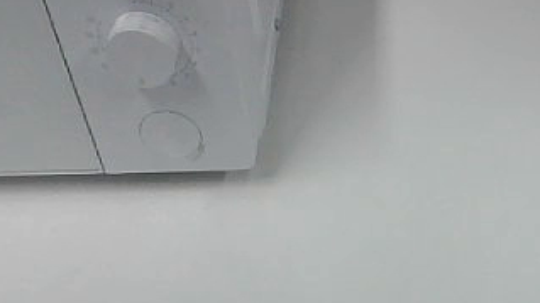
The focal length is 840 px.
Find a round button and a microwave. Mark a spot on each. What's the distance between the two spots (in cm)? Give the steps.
Round button: at (170, 134), depth ≈ 44.1 cm
Microwave: at (41, 29), depth ≈ 40.2 cm
Offset in the image plane ≈ 6.6 cm
Depth offset = 44.1 - 40.2 = 3.9 cm
Straight-line distance = sqrt(offset in the image plane^2 + depth offset^2) = sqrt(6.6^2 + 3.9^2) = 7.7 cm
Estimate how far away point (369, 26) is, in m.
0.59
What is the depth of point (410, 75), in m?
0.55
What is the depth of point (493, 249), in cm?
44.3
